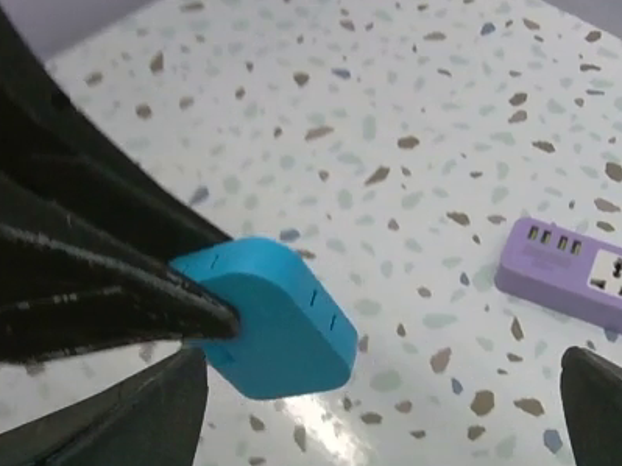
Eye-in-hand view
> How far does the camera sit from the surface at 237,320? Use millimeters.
198 millimeters
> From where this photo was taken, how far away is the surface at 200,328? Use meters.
0.197 meters
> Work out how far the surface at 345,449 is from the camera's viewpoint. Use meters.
0.380 meters
